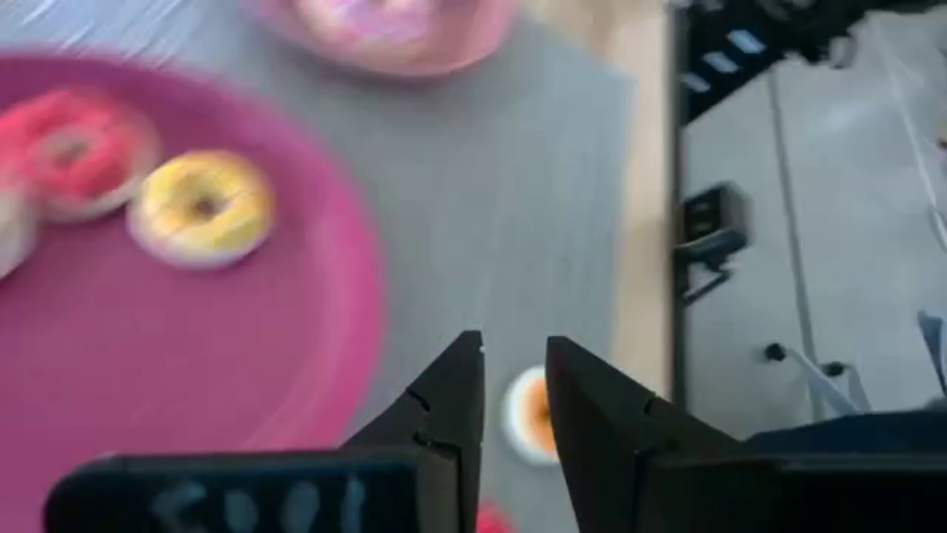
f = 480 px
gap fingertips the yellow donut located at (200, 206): 18.6 cm
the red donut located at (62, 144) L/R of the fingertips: Left
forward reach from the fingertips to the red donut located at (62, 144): 11.2 cm
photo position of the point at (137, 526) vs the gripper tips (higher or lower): Lower
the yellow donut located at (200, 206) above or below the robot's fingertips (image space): Above
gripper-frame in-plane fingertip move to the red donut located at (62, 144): Left: 18.8 cm, up: 3.7 cm
